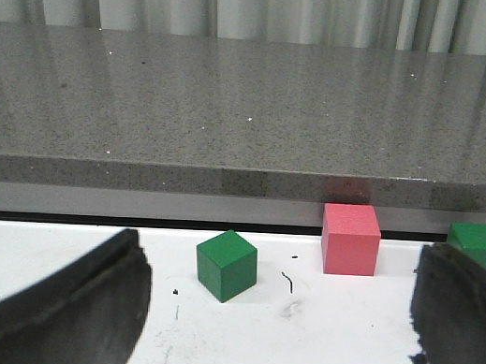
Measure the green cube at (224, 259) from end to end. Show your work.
Real size ≈ 6.6 cm
Edge pixels: (214, 238), (241, 291)
Apparent size = √((241 − 214)² + (291 − 238)²) = 59 px
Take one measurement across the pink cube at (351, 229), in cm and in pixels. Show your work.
Real size ≈ 8.2 cm
Edge pixels: (349, 274), (353, 205)
Apparent size = √((353 − 349)² + (274 − 205)²) = 69 px
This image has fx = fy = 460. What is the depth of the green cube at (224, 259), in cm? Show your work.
Depth = focal length × real size / apparent size = 460 × 6.6 / 59 = 51.5 cm
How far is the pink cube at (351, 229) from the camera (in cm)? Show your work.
Depth = focal length × real size / apparent size = 460 × 8.2 / 69 = 54.7 cm
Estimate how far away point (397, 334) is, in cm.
47.7
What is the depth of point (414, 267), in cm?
56.8
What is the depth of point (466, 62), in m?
1.063
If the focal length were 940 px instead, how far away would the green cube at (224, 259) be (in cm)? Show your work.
Depth = focal length × real size / apparent size = 940 × 6.6 / 59 = 105.2 cm
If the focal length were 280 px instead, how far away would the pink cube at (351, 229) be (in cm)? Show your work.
Depth = focal length × real size / apparent size = 280 × 8.2 / 69 = 33.3 cm
